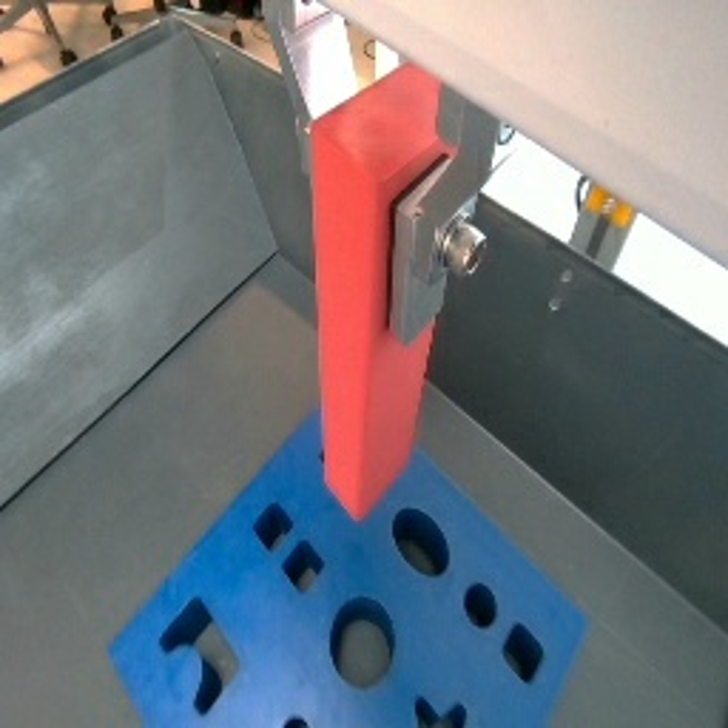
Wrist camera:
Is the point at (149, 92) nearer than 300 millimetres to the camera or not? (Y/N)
N
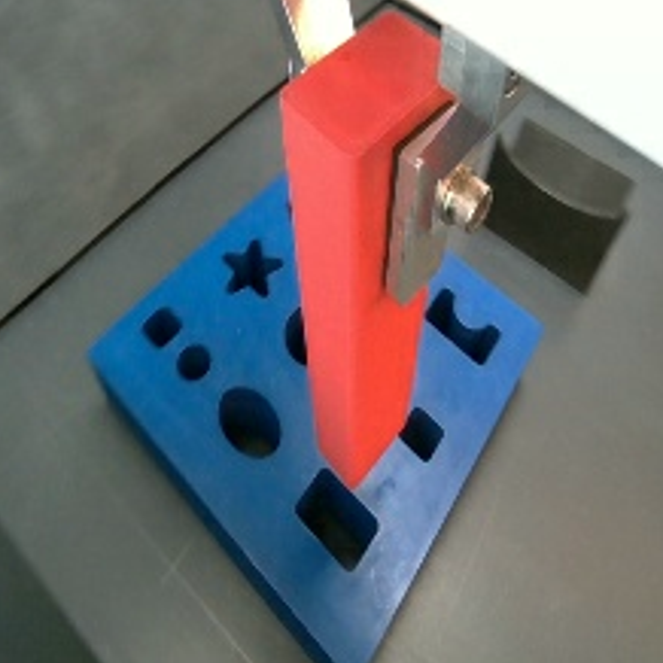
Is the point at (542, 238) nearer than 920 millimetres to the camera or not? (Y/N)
Y
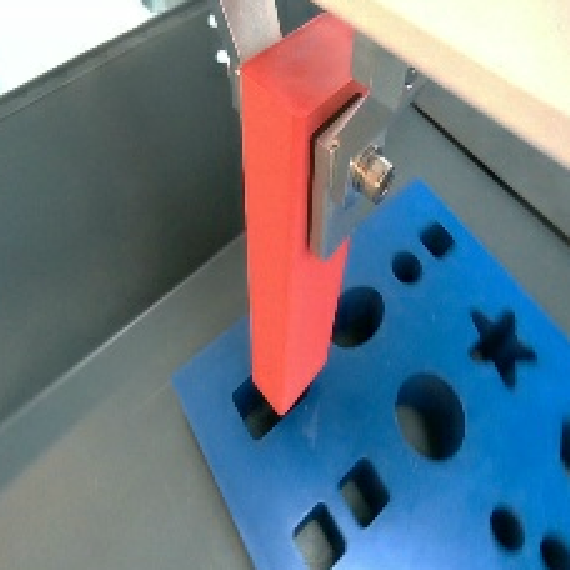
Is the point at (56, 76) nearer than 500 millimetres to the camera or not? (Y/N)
Y
